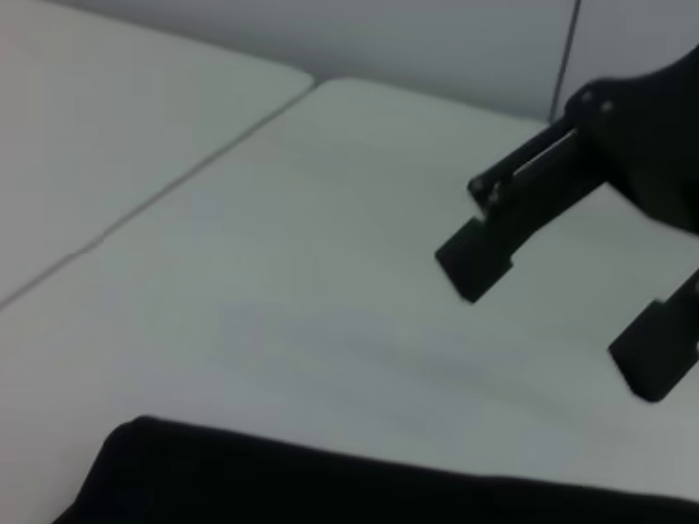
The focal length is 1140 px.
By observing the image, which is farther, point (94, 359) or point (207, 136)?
point (207, 136)

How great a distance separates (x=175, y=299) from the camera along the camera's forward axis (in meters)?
0.527

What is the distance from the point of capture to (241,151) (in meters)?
0.685

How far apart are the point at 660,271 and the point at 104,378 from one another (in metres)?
0.308

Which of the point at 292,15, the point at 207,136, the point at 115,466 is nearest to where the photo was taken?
the point at 115,466

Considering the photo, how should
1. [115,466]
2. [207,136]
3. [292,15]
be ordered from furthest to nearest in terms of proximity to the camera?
[292,15] → [207,136] → [115,466]

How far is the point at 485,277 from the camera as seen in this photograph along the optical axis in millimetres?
401

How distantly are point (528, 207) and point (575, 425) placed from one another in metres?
0.128

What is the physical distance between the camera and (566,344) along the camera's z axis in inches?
21.10

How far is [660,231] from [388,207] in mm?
157

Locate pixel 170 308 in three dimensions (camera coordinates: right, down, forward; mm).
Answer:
(-81, 21, 518)

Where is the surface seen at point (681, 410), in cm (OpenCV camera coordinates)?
(14.2, 6.4, 50.0)

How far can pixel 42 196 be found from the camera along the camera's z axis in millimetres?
599

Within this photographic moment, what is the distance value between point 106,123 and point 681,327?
45.0cm

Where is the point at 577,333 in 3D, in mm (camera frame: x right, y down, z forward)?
(108, 34, 546)

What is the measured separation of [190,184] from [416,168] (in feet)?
0.475

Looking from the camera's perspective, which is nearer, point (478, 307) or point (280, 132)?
point (478, 307)

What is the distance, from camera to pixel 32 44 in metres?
0.801

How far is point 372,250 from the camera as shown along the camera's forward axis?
23.38 inches

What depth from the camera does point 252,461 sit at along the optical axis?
0.422m

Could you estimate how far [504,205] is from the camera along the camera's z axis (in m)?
0.390

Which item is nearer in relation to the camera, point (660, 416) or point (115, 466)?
point (115, 466)

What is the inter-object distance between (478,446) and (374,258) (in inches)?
6.09
